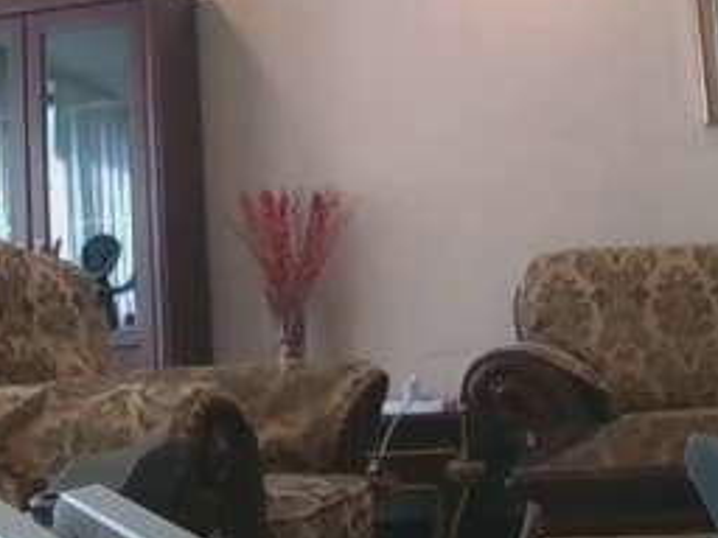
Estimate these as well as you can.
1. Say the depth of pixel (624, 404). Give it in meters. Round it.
approx. 3.28 m
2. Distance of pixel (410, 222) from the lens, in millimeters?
approx. 3851 mm
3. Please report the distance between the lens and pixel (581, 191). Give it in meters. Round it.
approx. 3.72 m
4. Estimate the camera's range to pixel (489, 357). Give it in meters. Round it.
approx. 2.87 m
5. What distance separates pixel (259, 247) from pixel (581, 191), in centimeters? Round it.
approx. 111 cm
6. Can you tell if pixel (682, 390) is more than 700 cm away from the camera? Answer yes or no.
no
